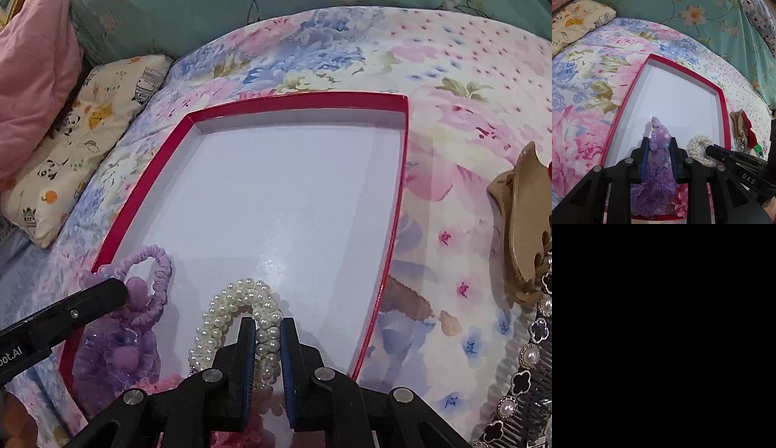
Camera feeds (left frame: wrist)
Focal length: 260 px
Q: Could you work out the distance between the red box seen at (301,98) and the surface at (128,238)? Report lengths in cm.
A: about 19.0 cm
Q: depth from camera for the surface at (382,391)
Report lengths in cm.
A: about 9.5 cm
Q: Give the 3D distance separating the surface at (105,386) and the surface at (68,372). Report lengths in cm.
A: about 7.8 cm
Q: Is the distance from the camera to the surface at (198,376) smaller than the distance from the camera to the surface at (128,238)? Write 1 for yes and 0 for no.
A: 1
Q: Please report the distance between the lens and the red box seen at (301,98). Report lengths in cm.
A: about 18.9 cm
